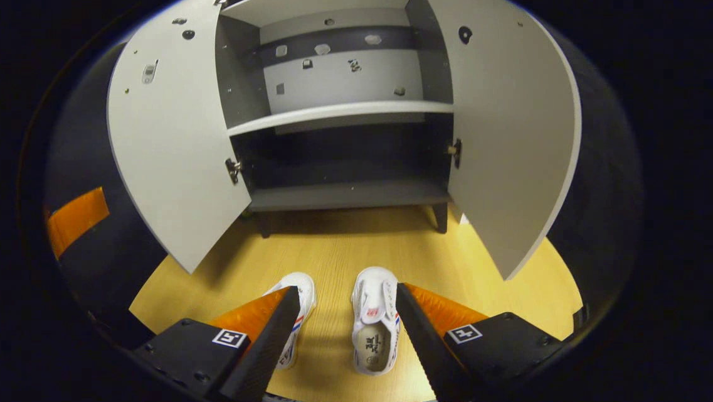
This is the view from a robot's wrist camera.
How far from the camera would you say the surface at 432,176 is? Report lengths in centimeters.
47.4 centimeters.
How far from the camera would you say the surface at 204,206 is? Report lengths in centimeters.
28.4 centimeters.
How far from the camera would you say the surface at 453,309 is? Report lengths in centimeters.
9.2 centimeters.
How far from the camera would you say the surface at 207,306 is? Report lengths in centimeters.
28.9 centimeters.
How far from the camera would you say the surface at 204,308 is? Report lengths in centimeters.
28.4 centimeters.
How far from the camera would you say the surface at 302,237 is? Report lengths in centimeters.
50.0 centimeters.
